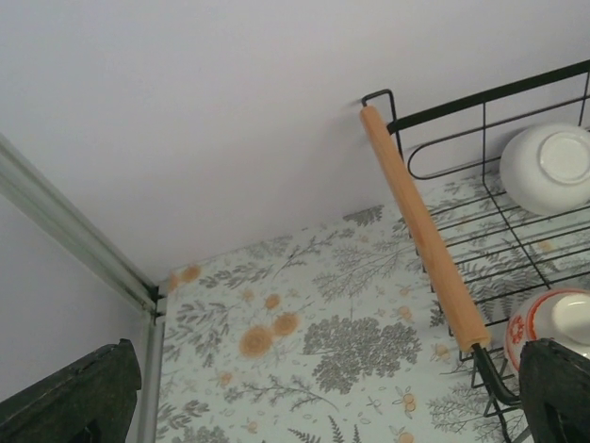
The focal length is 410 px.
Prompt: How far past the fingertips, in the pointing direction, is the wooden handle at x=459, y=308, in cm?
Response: 12.6 cm.

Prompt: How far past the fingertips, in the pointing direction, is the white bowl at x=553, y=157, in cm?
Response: 36.2 cm.

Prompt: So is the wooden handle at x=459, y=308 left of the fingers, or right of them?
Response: Right.

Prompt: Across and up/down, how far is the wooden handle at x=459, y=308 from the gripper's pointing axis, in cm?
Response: 8.1 cm right, 8.1 cm down.

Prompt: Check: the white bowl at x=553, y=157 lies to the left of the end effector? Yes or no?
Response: No.

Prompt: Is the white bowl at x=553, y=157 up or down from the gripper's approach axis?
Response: Down.

